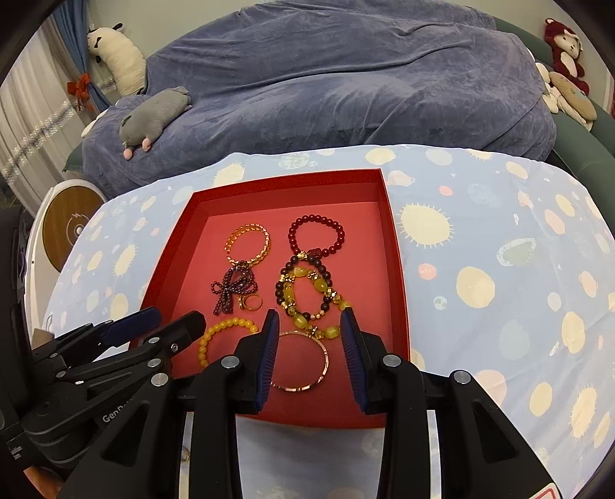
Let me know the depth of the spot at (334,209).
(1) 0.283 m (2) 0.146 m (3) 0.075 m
1
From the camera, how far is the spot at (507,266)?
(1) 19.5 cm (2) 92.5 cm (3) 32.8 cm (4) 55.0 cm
1
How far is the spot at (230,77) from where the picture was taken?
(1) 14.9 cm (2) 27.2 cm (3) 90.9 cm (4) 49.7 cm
3
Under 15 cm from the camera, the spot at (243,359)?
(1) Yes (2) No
1
